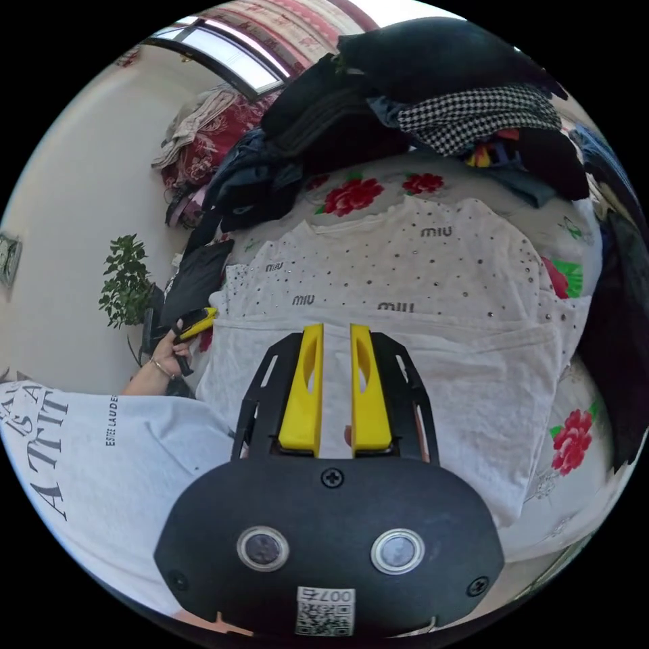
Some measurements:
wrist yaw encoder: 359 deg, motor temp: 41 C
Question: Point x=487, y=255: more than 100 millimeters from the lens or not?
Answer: yes

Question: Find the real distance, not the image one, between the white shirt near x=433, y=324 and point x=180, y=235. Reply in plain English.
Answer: The real-world distance between the white shirt near x=433, y=324 and point x=180, y=235 is approximately 1491 millimeters.

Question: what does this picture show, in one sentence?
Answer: A black and yellow gripper is over a white shirt laid out on a floral bed, with piles of clothes around it.

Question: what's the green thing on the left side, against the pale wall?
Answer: It's a leafy green plant.

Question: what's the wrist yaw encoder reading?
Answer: 359 deg

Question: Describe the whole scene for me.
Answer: A white shirt with MIU lettering and small dark dots is spread out on a bed with a red floral cover, with piles of folded and loose clothes around it. A person in a white printed top is on the left, holding a second yellow and black gripper. There's a green leafy plant by the pale wall and a window at the top left.

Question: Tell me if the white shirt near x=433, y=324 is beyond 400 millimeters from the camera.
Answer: no

